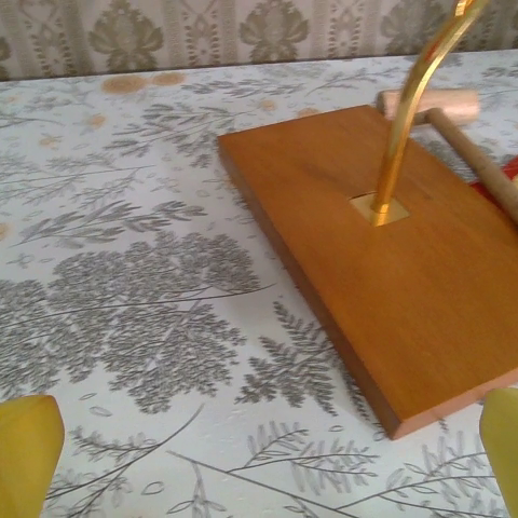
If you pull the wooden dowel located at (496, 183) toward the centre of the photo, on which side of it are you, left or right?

left

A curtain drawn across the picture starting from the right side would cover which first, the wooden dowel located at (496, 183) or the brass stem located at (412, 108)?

the wooden dowel

